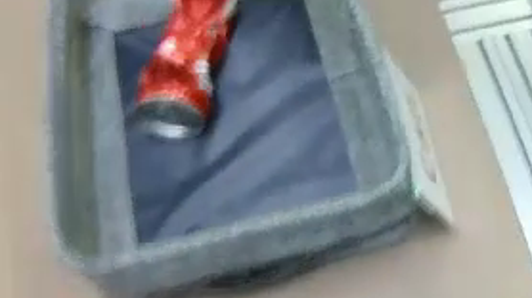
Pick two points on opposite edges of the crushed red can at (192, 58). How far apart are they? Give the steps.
True size: about 5.1 cm
Edge pixels: (153, 50), (219, 65)
Size in the image = sqrt((219 - 153)^2 + (65 - 50)^2) = 68 px
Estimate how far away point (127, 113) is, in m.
0.51
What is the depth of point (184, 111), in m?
0.47
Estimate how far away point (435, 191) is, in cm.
43.8
